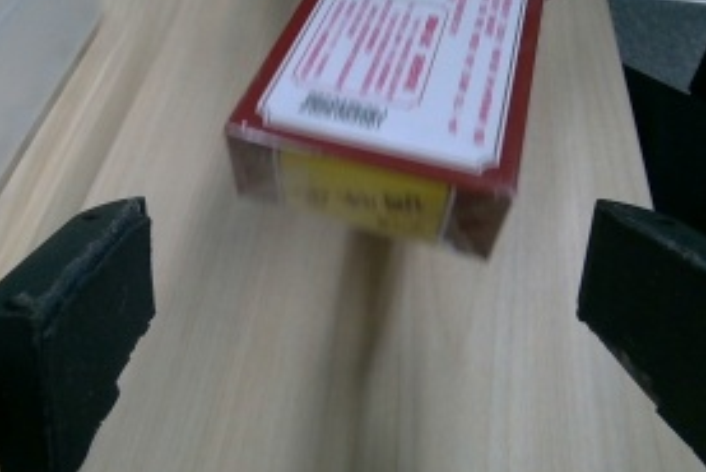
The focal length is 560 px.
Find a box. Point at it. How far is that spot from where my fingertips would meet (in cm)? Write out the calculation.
Where the fingertips would meet: pixel (365, 231), depth: about 11.4 cm
Box: pixel (375, 123), depth: about 11.7 cm
Ahead = object depth - fingertip depth = 11.7 - 11.4 = 0.3 cm
Right of the fingertips: about 0.2 cm
Down from the fingertips: about -2.2 cm
Distance = sqrt(ahead^2 + right^2 + down^2) = sqrt(0.3^2 + 0.2^2 + (-2.2)^2) = 2.2 cm
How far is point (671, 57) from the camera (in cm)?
116.5
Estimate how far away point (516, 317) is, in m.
0.17
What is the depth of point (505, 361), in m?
0.17
